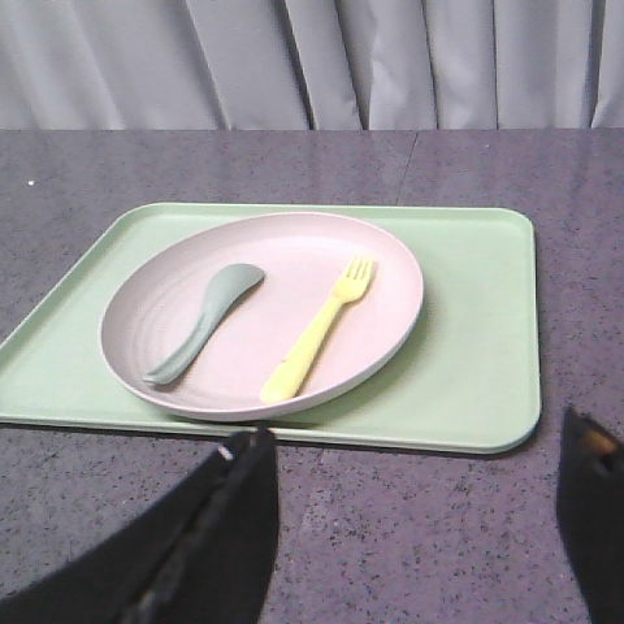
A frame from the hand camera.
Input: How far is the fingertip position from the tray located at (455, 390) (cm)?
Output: 29.2 cm
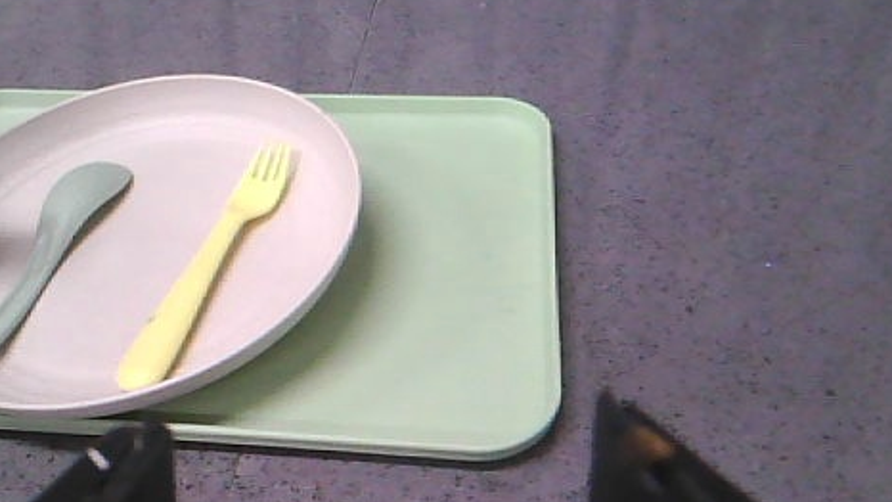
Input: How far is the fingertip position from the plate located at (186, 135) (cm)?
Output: 43.9 cm
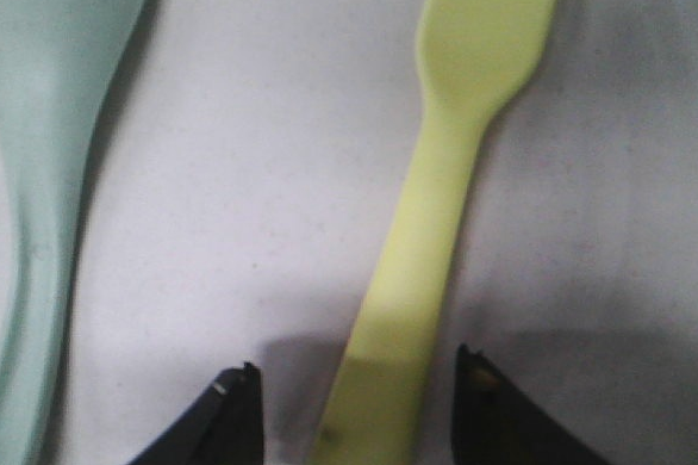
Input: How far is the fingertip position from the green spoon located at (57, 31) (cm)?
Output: 9.6 cm
